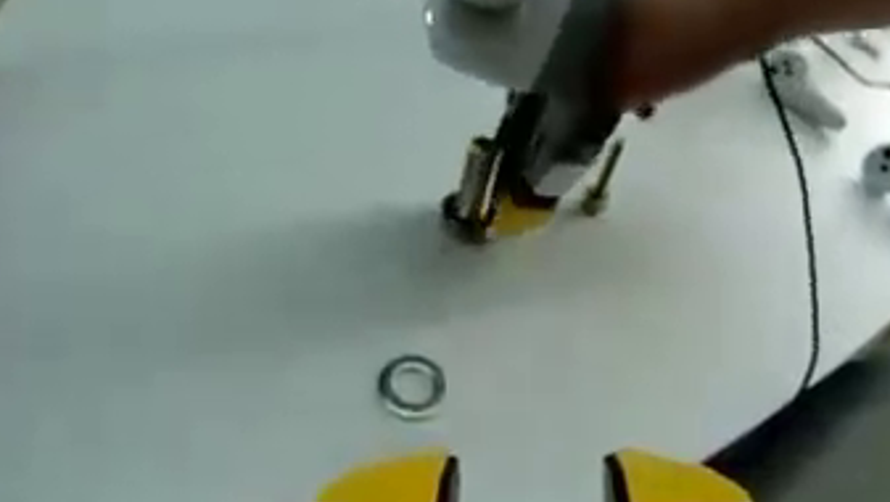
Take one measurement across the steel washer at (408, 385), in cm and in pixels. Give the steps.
Real span: about 3.6 cm
Edge pixels: (376, 385), (445, 385)
Span in the image = 445 - 376 = 69 px
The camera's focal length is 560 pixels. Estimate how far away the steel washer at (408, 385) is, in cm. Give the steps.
Distance = focal length * real span / span in the image = 560 * 3.6 / 69 = 29.2 cm
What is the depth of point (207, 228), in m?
0.31
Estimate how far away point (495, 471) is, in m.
0.25
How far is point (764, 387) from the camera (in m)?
0.33
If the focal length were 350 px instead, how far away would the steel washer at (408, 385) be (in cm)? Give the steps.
Distance = focal length * real span / span in the image = 350 * 3.6 / 69 = 18.3 cm
